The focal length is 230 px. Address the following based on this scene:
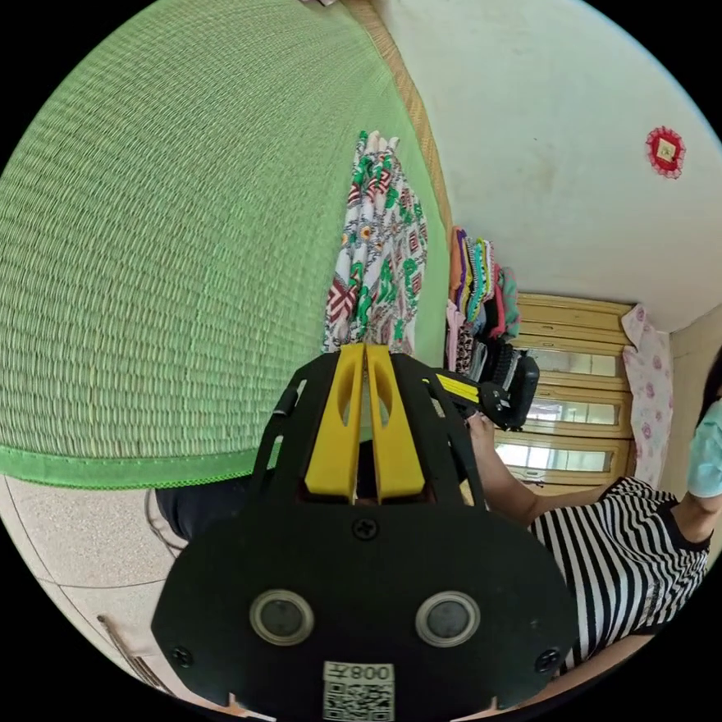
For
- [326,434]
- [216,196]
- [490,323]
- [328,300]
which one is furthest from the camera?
[490,323]

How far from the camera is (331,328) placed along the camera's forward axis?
0.761 ft

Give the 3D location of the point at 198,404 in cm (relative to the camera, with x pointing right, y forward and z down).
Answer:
(-10.1, 12.3, 2.8)

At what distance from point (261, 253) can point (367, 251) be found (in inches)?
5.12

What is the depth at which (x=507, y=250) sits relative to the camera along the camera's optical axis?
1.210 meters

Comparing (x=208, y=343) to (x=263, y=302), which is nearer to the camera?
(x=208, y=343)

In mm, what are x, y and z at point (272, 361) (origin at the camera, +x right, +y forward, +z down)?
(-71, 180, 1)

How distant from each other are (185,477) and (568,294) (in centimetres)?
232.4

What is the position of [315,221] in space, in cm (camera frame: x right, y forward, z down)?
(-4.8, 21.3, -14.5)

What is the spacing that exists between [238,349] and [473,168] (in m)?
1.181

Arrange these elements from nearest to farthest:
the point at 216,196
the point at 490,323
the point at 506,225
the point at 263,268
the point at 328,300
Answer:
1. the point at 216,196
2. the point at 263,268
3. the point at 328,300
4. the point at 506,225
5. the point at 490,323

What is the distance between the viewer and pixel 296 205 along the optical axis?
0.185 metres

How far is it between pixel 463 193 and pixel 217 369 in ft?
4.208

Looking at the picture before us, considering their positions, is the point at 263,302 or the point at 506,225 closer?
the point at 263,302

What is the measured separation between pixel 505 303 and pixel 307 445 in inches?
61.35

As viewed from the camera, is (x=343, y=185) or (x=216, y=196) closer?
(x=216, y=196)

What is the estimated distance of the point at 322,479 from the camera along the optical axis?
65 millimetres

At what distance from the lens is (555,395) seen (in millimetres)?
1400

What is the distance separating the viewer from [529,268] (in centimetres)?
130.4

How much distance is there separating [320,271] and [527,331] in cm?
189.5

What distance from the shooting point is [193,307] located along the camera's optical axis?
0.384ft

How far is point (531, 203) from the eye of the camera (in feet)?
2.601

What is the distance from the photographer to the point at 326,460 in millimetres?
70
